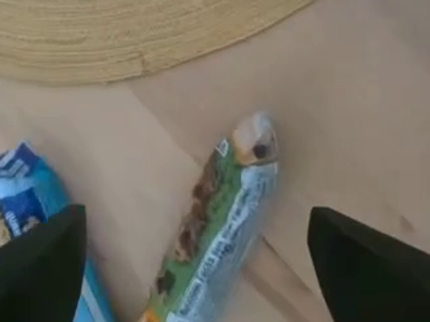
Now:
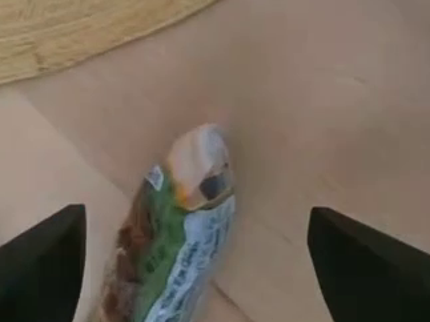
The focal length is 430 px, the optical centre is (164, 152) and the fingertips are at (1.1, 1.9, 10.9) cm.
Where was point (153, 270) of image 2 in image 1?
[217, 211]
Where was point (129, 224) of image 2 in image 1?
[202, 182]
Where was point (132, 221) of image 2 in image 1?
[204, 180]
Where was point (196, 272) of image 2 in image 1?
[248, 211]
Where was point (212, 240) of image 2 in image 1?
[260, 189]
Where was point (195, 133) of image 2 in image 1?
[252, 117]
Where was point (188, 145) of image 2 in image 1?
[247, 124]
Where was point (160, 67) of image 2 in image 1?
[230, 71]
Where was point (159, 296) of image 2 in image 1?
[220, 228]
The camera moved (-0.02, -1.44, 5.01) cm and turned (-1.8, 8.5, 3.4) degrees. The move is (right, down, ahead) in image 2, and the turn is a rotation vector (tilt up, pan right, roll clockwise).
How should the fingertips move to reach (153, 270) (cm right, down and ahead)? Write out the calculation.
Same point in image 1: (217, 211)
Lens distortion: small
Without the rotation = (217, 211) rotated by (1.8, -8.5, -3.4) degrees = (156, 196)
Disparity in y = 196 - 270 = -74 px
Pixels from centre = 196 - 152 = 44 px
Depth = (focal length · move down - pixels from centre · move ahead) / disparity = (430 · (-1.44) - 44 · 5.01) / (-74) = (-619.2 - 220.44) / (-74) = -839.64 / (-74) = 11.3 cm
Right of the camera = (x - centre x) · depth / focal length = (153 - 164) · 11.3 / 430 = -0.3 cm
Down from the camera = (y - centre y) · depth / focal length = (270 - 152) · 11.3 / 430 = 3.1 cm
Offset = (right, down, depth) - fingertips = (-0.3, 3.1, 11.3) - (1.1, 1.9, 10.9) = (-1.4, 1.2, 0.4) cm
Is that point where the fingertips would close? maybe
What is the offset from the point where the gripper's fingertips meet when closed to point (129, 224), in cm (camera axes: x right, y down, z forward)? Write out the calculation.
Same point in image 1: (202, 182)
Lens distortion: small
Without the rotation = (202, 182) rotated by (1.8, -8.5, -3.4) degrees = (139, 168)
Disparity in y = 168 - 224 = -56 px
Pixels from centre = 168 - 152 = 16 px
Depth = (focal length · move down - pixels from centre · move ahead) / disparity = (430 · (-1.44) - 16 · 5.01) / (-56) = (-619.2 - 80.16) / (-56) = -699.36 / (-56) = 12.5 cm
Right of the camera = (x - centre x) · depth / focal length = (129 - 164) · 12.5 / 430 = -1.0 cm
Down from the camera = (y - centre y) · depth / focal length = (224 - 152) · 12.5 / 430 = 2.1 cm
Offset = (right, down, depth) - fingertips = (-1.0, 2.1, 12.5) - (1.1, 1.9, 10.9) = (-2.1, 0.2, 1.6) cm
Is that point where the fingertips would close? maybe
